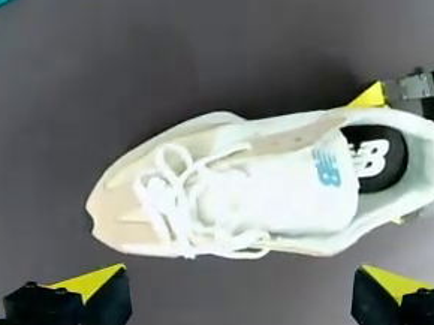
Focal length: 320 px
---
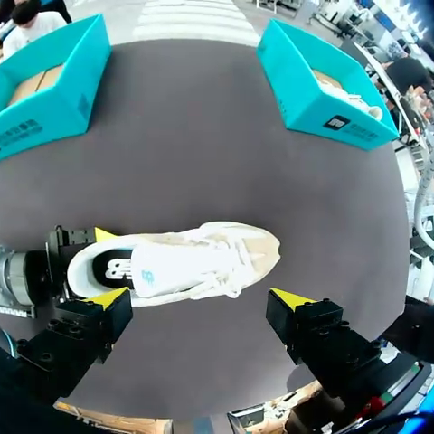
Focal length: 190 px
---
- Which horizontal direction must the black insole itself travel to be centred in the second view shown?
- Right
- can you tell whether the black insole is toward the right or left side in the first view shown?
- Right
